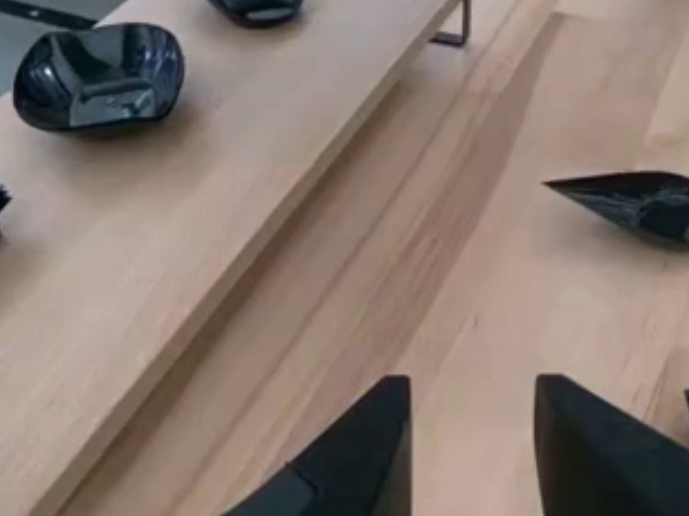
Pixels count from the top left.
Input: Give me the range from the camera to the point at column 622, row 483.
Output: About 6.8 cm from the camera.
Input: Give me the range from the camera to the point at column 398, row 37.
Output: About 42.6 cm from the camera.
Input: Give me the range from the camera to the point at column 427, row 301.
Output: About 35.1 cm from the camera.
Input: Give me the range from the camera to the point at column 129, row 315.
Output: About 30.8 cm from the camera.
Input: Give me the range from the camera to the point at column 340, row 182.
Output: About 41.5 cm from the camera.
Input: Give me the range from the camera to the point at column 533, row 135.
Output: About 42.3 cm from the camera.
